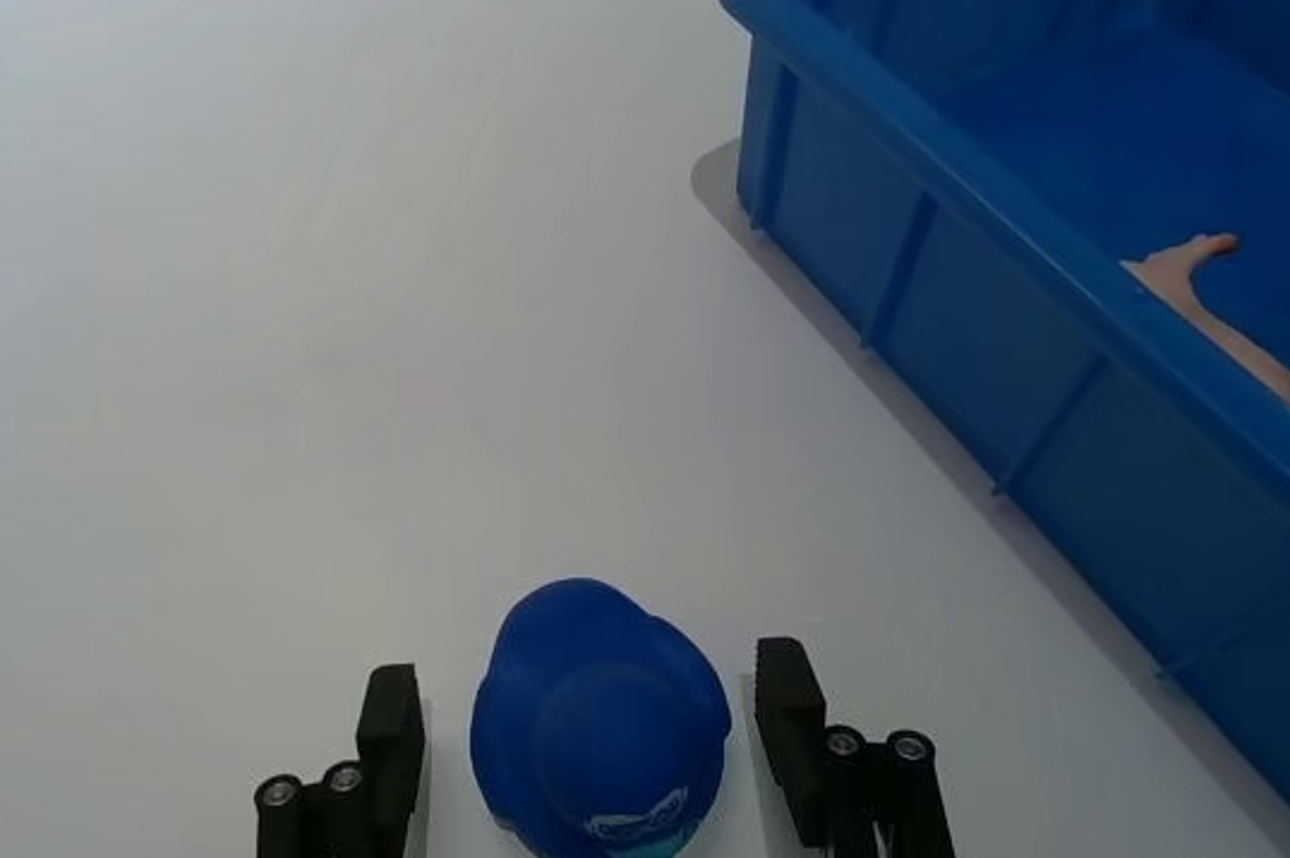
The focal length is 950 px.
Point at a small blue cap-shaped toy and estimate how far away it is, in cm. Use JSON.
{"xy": [595, 720], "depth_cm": 15.0}
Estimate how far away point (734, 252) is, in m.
0.256
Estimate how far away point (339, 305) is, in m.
0.249
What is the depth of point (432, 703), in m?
0.191
